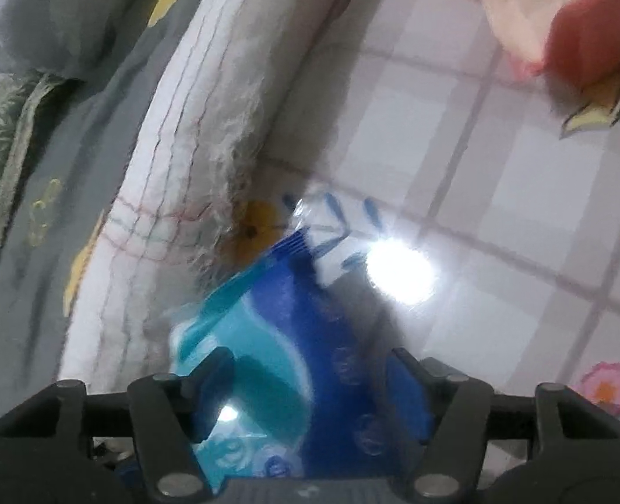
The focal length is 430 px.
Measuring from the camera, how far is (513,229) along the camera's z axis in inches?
5.98

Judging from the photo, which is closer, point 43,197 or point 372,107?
point 372,107

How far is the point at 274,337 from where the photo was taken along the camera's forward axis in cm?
13.0

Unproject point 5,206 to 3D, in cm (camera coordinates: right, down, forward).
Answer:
(-34.9, -5.4, 40.9)

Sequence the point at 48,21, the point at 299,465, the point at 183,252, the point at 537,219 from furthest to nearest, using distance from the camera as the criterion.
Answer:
the point at 48,21 > the point at 183,252 > the point at 537,219 > the point at 299,465

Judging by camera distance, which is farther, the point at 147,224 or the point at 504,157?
the point at 147,224

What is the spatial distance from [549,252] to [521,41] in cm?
7.9

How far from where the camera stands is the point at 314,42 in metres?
0.218

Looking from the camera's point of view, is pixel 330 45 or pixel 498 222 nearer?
pixel 498 222

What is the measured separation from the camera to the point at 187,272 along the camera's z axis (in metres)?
0.196

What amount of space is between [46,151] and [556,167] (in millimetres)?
472

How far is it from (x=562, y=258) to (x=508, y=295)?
0.024 meters

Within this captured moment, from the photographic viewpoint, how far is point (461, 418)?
7.4 cm

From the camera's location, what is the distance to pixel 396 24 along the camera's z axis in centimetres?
20.0

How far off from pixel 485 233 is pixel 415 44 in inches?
3.99

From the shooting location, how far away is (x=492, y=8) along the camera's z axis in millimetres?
141

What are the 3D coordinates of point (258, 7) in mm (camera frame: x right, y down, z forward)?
(-24, -117, 184)

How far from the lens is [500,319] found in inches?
5.82

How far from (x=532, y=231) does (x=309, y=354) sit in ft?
0.310

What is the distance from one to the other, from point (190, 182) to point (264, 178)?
0.151 ft

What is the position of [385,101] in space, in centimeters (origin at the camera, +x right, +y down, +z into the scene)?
(3.6, -7.1, 19.5)

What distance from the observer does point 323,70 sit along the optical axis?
0.217m

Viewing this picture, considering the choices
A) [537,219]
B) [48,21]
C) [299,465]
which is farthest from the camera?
[48,21]
